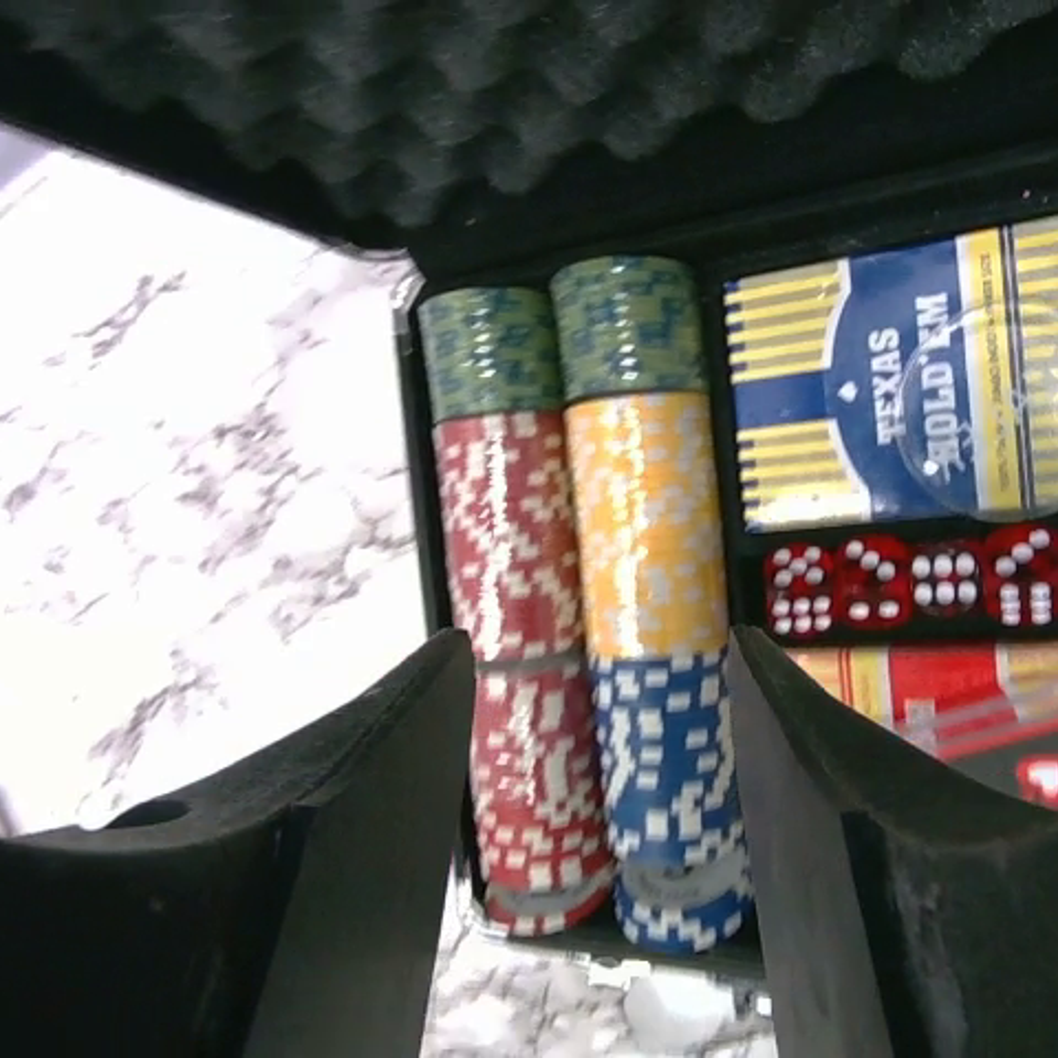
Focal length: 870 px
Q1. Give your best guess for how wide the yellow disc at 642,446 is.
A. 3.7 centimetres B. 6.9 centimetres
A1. A

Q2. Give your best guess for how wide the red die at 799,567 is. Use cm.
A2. 1.6 centimetres.

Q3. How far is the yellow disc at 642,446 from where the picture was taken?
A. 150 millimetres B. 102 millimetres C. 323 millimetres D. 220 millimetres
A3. D

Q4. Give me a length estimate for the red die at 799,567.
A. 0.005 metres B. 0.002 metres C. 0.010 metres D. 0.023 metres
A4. D

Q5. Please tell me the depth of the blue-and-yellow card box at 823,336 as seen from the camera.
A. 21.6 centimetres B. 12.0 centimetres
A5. A

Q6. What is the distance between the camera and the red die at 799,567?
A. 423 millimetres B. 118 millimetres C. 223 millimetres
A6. C

